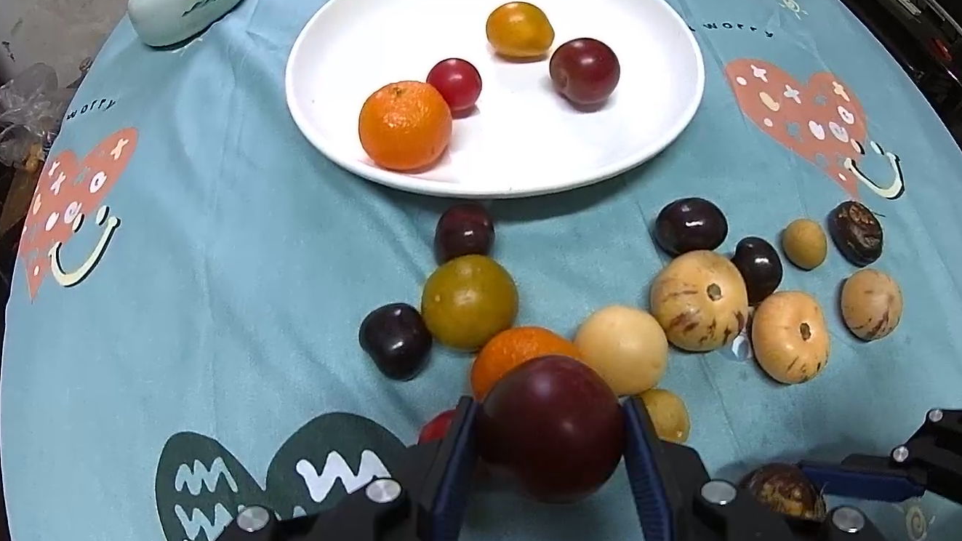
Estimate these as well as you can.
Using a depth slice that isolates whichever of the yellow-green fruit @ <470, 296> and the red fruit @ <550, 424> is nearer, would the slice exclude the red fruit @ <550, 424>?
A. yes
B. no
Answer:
B
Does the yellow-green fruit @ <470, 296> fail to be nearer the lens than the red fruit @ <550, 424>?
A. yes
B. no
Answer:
A
